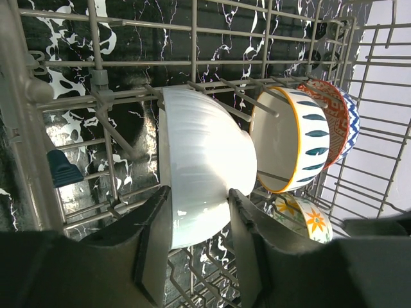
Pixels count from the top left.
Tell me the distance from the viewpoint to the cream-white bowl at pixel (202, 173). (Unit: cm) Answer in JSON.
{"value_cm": 14.1}
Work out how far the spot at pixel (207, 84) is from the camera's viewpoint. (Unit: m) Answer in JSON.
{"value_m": 0.286}
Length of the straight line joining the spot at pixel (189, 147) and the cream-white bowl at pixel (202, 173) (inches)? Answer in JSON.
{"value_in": 0.7}
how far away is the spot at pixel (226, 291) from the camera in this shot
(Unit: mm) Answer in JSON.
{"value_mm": 510}
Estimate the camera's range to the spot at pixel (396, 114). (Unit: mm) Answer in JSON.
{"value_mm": 607}
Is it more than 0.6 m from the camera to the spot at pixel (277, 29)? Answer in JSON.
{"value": false}
